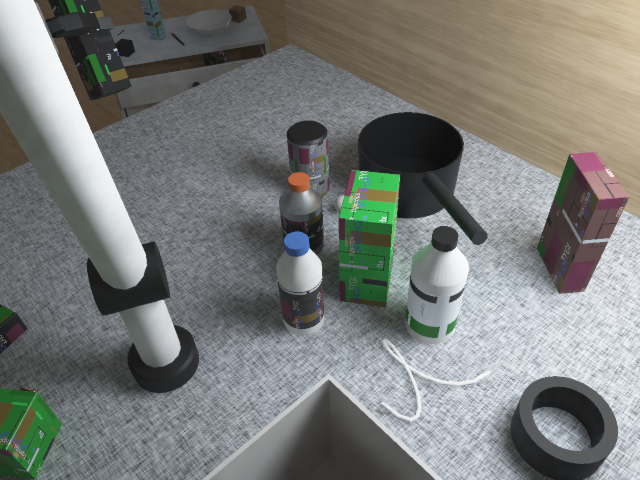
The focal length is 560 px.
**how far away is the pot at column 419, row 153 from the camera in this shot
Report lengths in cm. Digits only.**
102.0

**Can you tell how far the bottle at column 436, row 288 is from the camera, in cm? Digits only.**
66.9

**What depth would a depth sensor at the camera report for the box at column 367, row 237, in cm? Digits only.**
70.3

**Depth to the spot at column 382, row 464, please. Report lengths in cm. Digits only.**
53.7

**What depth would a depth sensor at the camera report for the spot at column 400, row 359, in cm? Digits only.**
73.0

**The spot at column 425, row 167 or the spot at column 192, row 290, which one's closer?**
spot at column 192, row 290

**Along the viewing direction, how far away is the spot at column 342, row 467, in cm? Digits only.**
63.7

